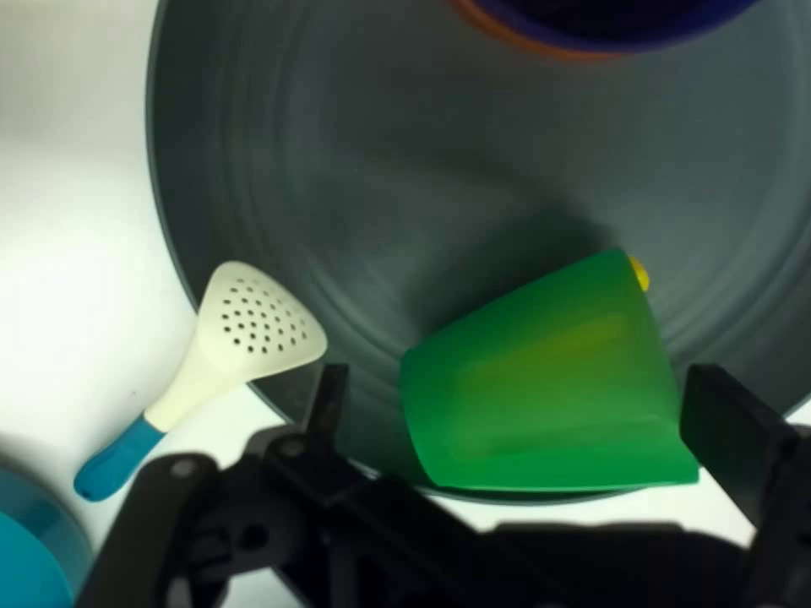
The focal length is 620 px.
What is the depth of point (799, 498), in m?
0.093
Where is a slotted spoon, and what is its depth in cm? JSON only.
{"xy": [253, 324], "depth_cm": 19.0}
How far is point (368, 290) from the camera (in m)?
0.238
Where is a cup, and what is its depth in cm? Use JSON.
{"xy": [543, 381], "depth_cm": 18.7}
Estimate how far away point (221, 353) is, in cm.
19.9
